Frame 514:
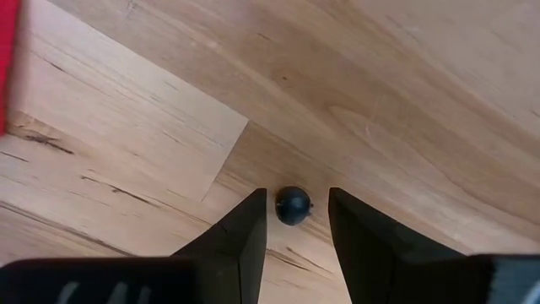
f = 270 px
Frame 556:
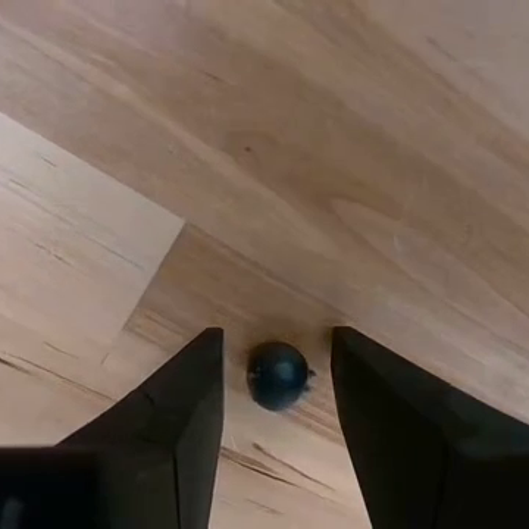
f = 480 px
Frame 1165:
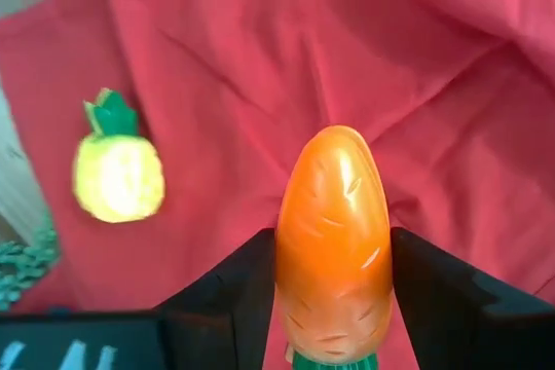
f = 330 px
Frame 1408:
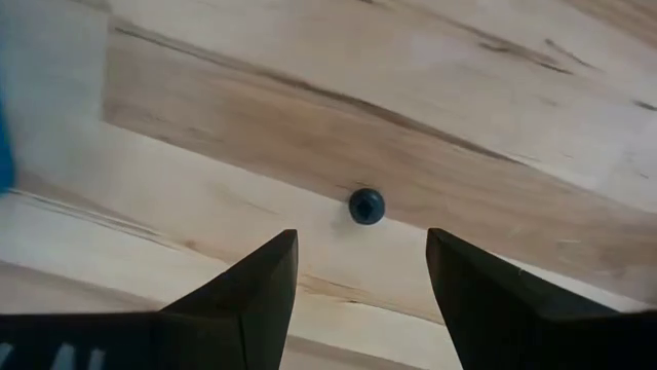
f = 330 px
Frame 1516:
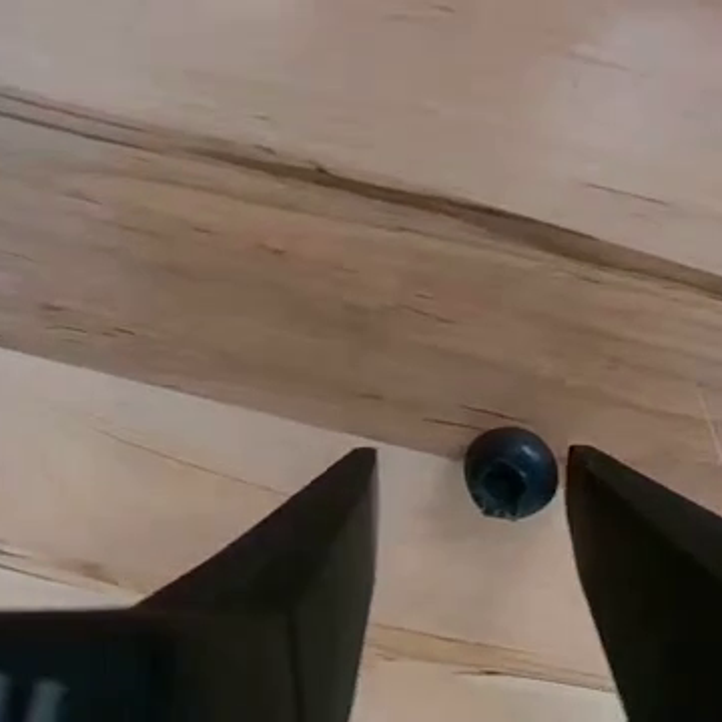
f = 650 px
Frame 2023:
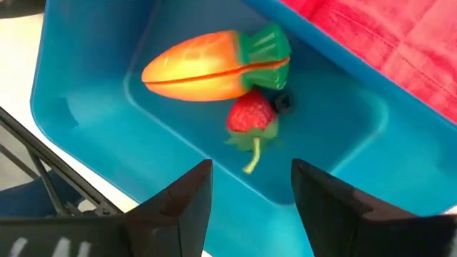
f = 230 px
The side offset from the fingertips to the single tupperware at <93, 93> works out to 107 mm left.
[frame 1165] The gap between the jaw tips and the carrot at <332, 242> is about 23 mm.
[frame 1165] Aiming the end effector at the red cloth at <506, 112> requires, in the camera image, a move up.
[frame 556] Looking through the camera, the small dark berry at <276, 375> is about 110 mm away.
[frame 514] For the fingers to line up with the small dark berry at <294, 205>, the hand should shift 3 mm left.
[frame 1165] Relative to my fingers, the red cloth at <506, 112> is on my right.
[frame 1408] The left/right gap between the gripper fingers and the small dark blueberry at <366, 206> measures 3 mm right.
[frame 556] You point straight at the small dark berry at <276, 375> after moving 2 mm left and 7 mm down.
